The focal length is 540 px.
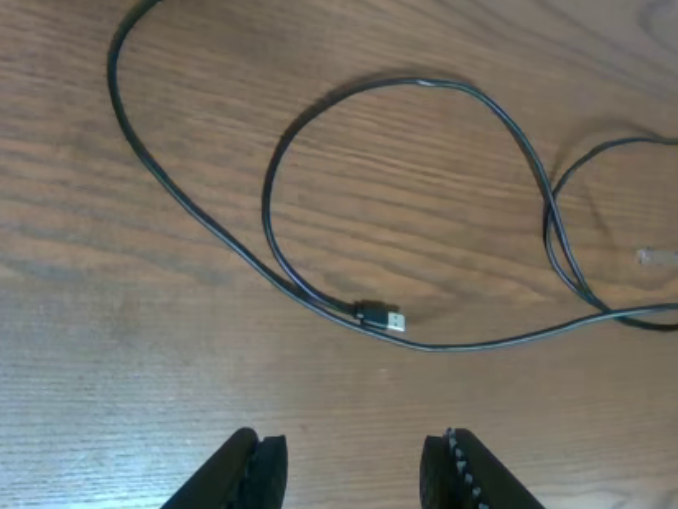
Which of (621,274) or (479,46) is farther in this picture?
(621,274)

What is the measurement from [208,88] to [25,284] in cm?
14.6

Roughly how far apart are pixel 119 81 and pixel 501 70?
273 mm

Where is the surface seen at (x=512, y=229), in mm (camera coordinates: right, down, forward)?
(136, -19, 415)

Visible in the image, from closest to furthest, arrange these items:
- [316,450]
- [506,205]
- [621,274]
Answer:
[316,450] < [506,205] < [621,274]

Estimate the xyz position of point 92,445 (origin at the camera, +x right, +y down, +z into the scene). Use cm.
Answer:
(-13.5, 10.5, 29.2)

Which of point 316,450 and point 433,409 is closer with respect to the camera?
point 316,450

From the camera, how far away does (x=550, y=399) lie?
0.43 metres

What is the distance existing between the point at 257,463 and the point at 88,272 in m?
0.24

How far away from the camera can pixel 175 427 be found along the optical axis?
0.31 meters

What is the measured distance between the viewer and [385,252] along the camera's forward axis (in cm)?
36.8

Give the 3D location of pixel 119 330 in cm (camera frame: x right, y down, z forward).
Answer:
(-12.1, 4.2, 29.7)

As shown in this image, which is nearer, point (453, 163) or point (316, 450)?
point (316, 450)

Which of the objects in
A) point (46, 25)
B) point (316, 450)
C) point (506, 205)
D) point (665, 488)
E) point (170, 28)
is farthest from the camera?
point (665, 488)

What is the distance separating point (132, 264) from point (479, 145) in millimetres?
257

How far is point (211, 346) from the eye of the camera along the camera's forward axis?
31.9 centimetres

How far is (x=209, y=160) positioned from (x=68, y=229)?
85 mm

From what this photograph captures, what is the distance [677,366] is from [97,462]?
51.0cm

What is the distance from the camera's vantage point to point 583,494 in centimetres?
45.4

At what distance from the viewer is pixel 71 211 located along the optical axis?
28.7 cm

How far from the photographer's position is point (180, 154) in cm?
31.0

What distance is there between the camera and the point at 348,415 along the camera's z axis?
357mm

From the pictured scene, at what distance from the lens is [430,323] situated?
0.38 meters
